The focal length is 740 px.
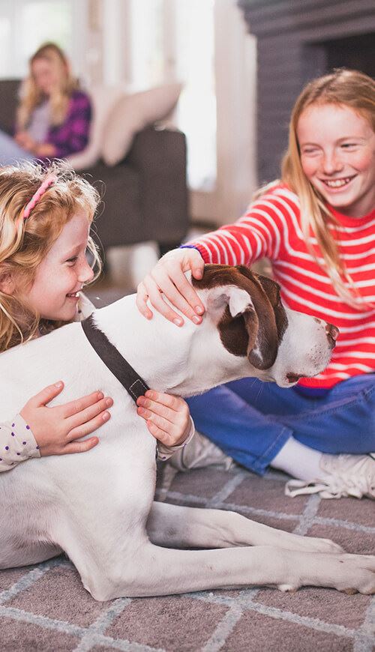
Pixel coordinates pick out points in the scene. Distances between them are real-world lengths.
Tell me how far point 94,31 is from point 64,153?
11.6 feet

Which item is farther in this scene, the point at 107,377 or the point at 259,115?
the point at 259,115

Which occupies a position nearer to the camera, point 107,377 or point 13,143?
point 107,377

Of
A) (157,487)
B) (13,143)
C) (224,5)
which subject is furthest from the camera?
(224,5)

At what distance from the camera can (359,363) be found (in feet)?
6.29

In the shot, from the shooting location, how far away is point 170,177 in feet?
14.4

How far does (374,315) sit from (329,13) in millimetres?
2955

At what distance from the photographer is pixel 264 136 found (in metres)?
5.30

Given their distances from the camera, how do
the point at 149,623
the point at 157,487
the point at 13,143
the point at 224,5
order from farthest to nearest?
1. the point at 224,5
2. the point at 13,143
3. the point at 157,487
4. the point at 149,623

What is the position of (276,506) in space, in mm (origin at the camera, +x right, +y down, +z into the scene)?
(216, 439, 1789)

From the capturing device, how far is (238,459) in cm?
200

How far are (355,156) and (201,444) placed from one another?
0.87 metres

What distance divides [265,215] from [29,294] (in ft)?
2.33

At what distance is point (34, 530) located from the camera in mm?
1419

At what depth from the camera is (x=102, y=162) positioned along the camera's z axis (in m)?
4.42

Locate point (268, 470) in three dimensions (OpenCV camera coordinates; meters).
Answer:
(0.22, 0.39, 2.00)

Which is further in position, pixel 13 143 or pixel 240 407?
pixel 13 143

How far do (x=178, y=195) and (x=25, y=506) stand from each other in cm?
328

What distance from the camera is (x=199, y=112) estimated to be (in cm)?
659

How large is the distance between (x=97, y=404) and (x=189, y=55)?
5.87 metres

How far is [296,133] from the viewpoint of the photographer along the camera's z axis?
204 cm

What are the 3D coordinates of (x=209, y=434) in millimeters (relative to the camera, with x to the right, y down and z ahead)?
(61, 298, 2023)

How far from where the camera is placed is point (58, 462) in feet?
4.46
